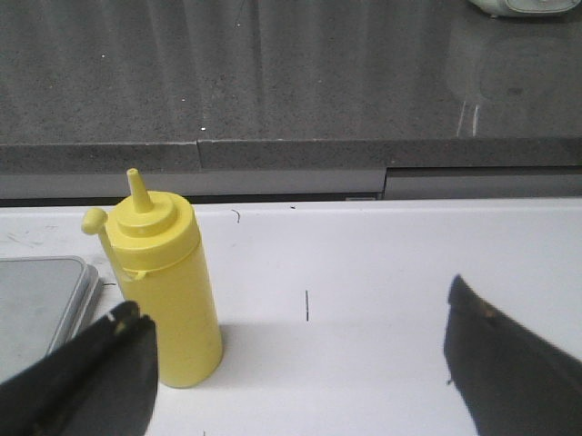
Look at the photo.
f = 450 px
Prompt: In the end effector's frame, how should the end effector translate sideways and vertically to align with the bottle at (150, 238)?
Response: The gripper should go 0.090 metres left and 0.046 metres down.

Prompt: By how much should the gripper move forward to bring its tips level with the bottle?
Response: The bottle: 0.158 metres.

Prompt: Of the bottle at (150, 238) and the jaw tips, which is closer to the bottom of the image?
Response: The jaw tips are closer to the bottom edge than the bottle at (150, 238).

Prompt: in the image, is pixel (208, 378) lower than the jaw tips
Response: Yes.

